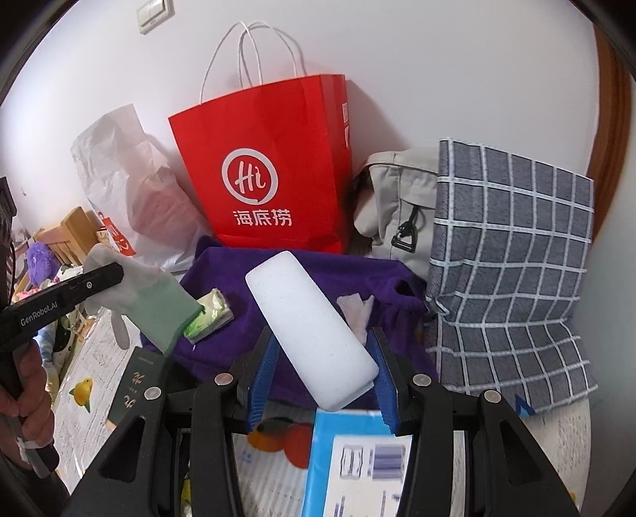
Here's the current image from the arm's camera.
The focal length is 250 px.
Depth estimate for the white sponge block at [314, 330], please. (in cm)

approx. 10.0 cm

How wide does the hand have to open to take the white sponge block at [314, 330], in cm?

approx. 2.8 cm

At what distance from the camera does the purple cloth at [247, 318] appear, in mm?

approx. 325 mm

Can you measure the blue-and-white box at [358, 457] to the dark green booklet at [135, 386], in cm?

approx. 24.6 cm

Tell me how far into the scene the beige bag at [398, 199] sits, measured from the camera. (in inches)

approx. 11.4 in

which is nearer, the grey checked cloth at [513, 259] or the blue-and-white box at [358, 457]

the blue-and-white box

